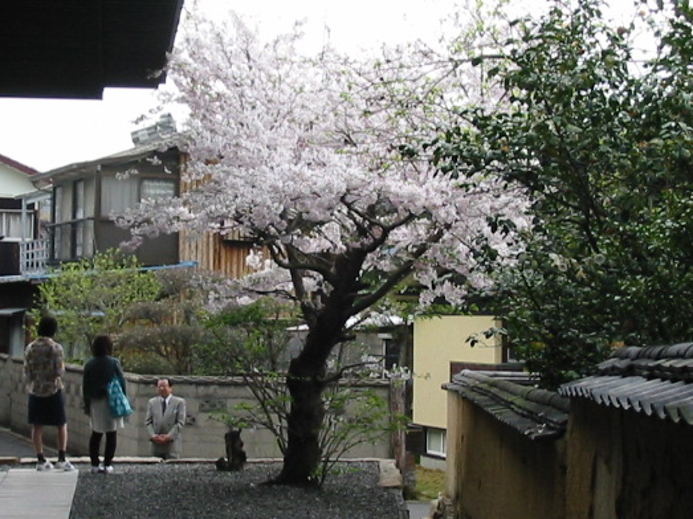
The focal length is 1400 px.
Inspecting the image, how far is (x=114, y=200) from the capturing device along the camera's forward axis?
3778 centimetres

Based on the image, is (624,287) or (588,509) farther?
(624,287)

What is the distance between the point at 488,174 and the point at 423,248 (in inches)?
183

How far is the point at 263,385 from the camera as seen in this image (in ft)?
49.1

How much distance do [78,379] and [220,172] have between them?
11062 millimetres

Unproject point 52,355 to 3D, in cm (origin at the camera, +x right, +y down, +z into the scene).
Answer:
(-310, 101, 1465)

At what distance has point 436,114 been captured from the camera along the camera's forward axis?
1426cm

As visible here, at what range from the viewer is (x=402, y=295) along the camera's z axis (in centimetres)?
1707

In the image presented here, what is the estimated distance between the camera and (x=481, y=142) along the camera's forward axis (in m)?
9.68

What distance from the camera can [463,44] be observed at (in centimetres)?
1388

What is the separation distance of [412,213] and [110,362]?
3.71 metres

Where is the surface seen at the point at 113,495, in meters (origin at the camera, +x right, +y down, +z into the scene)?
(-2.21, 2.25, 13.19)

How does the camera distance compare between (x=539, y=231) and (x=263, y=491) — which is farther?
(x=263, y=491)

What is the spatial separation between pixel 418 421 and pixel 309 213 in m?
20.8

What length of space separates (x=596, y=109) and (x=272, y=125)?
23.3 ft

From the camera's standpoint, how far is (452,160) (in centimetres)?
965

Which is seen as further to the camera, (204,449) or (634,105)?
(204,449)

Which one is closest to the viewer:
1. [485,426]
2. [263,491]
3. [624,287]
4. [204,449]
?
[624,287]

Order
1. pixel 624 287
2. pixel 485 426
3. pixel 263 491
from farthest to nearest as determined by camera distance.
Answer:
1. pixel 263 491
2. pixel 485 426
3. pixel 624 287

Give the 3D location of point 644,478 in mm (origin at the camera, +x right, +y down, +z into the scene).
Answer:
(1090, 804, 5191)

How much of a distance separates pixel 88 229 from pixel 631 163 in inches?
1223

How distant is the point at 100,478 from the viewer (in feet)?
48.0

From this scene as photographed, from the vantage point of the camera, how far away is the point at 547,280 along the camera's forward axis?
32.3 feet
